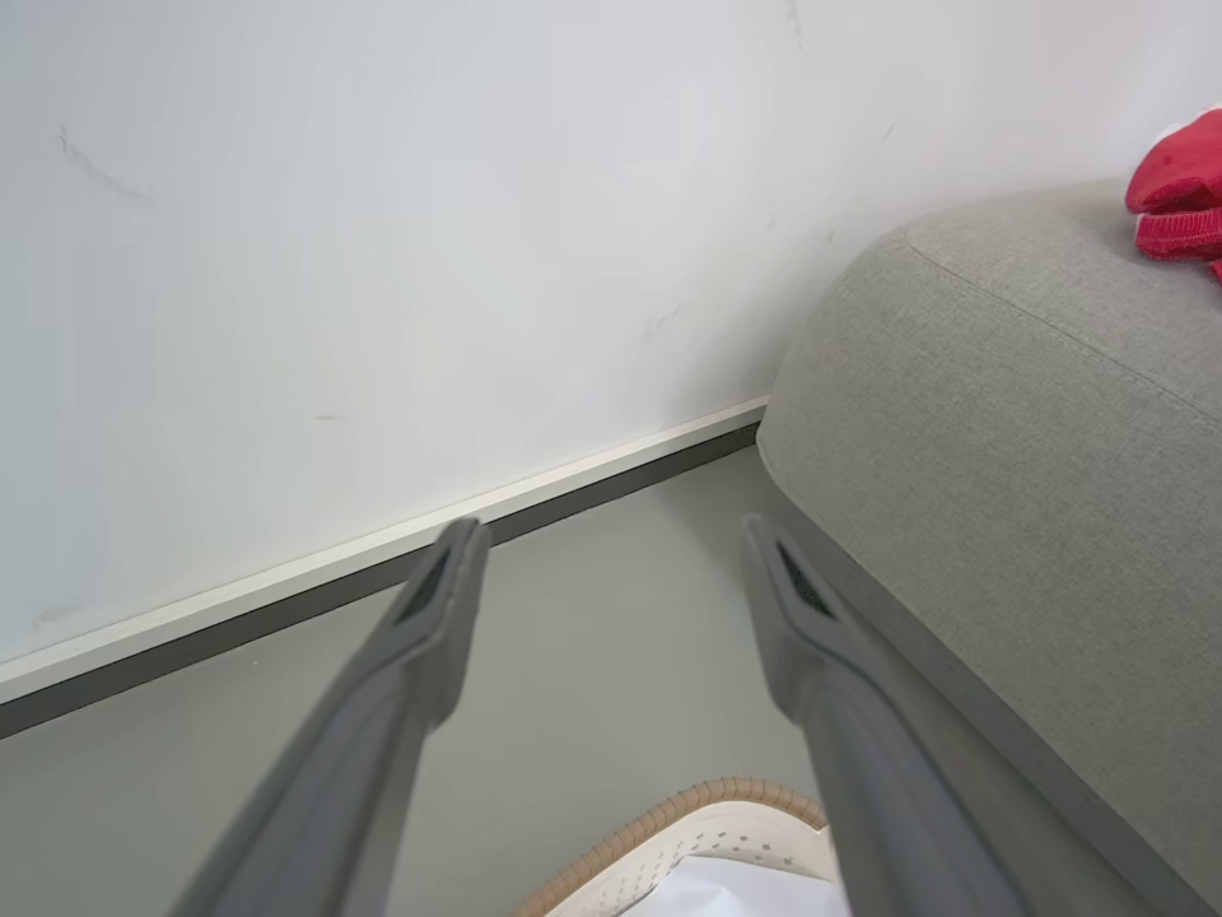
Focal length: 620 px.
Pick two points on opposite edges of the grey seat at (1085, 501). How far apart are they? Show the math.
Real span ~ 48.0 cm
Opposite edges: (1085, 186), (1085, 836)
Apparent span = 836 - 186 = 650 px
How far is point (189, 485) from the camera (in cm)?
40.9
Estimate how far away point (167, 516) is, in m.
0.41
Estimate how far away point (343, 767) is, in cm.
6.5
